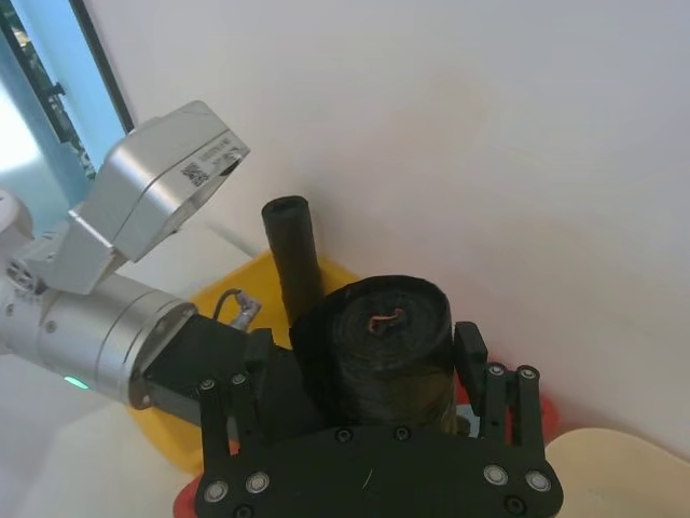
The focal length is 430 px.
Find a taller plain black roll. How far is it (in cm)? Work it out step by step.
Position in the image: (286, 215)
Endpoints: (276, 263), (315, 254)
Size in pixels = √((315 − 276)² + (263 − 254)²) = 40 px
Physical size ≈ 4.1 cm
Depth = focal length × physical size ÷ size in pixels = 430 × 4.1 ÷ 40 = 44.1 cm
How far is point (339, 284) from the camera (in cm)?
47.2
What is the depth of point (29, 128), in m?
1.811
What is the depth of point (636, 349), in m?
0.268
